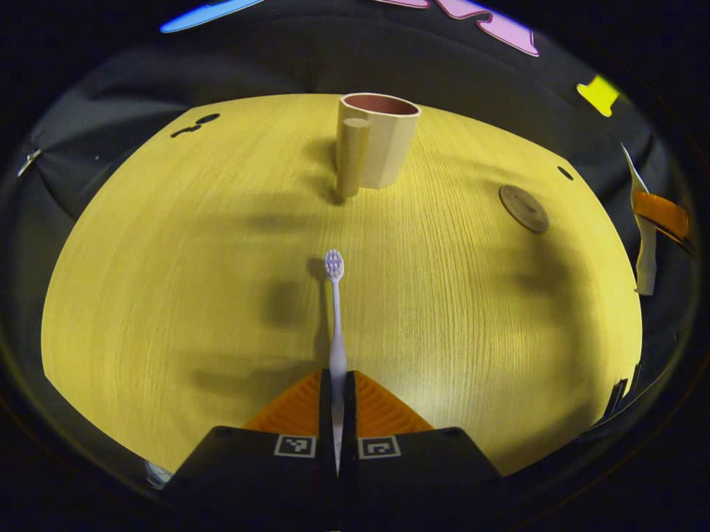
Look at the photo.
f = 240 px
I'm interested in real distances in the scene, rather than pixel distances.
dist the spot at <463, 326> to the spot at <302, 409> = 14.8 cm
depth of the spot at <423, 142> = 30.9 cm
farther from viewpoint the spot at <393, 221> vs the spot at <347, 141> = the spot at <393, 221>
distance camera to the spot at <302, 409> = 8.9 cm
the spot at <527, 307> / the spot at <347, 141> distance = 24.3 cm
the spot at <463, 326> camera depth = 17.9 cm
distance camera to the spot at <527, 307> = 19.6 cm
the spot at <339, 258> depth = 17.4 cm
